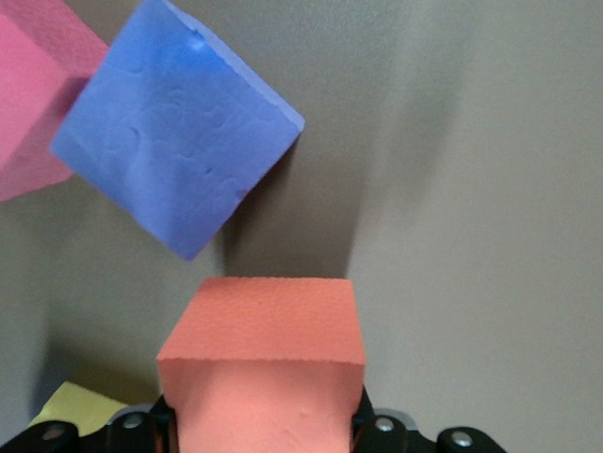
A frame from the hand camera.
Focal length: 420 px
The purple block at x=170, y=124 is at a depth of 12.9 centimetres.
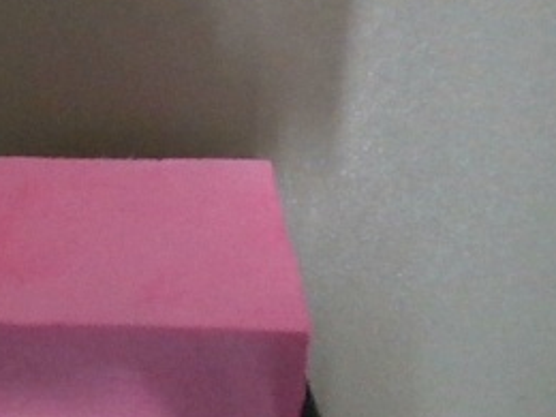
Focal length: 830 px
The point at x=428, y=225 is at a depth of 19.4 centimetres.
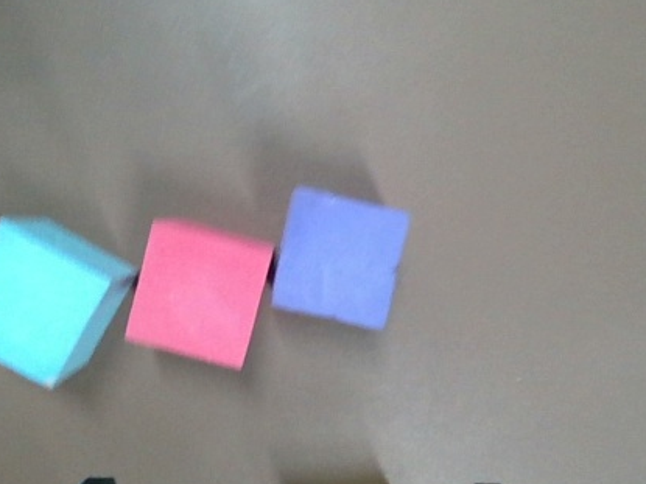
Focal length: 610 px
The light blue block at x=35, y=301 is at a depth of 28.9 centimetres.
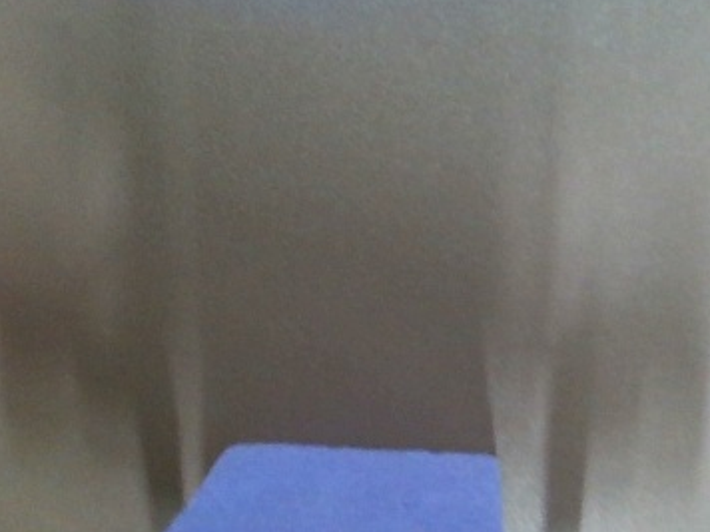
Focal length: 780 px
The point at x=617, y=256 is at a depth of 15.2 centimetres.
